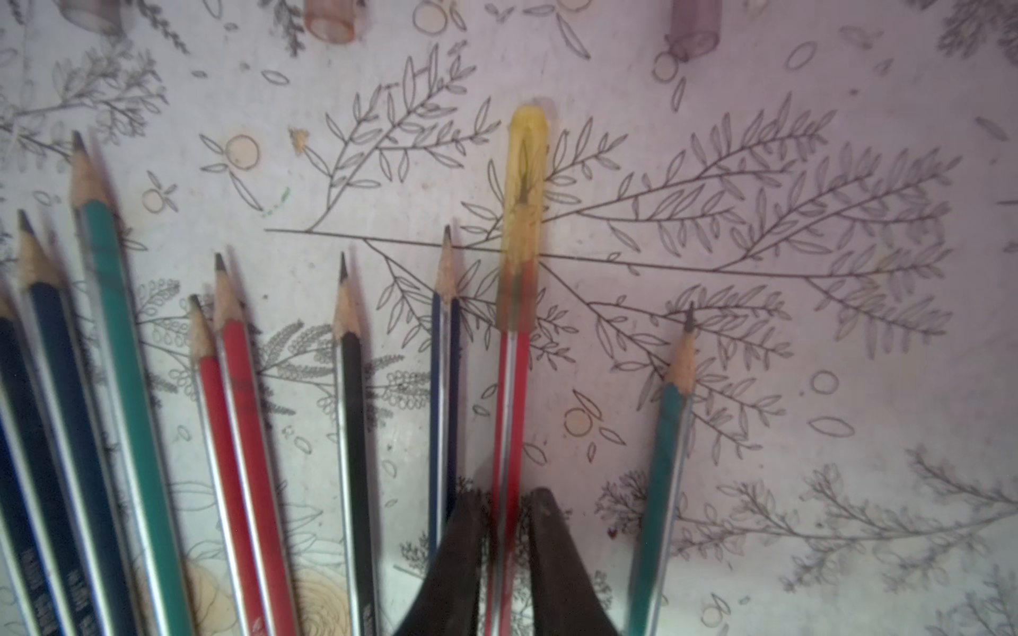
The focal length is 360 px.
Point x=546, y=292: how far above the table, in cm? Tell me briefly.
Relative to the table, the height of point x=546, y=292 is 0.0 centimetres.
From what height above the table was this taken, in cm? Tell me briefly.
The lens's height over the table is 9.2 centimetres.
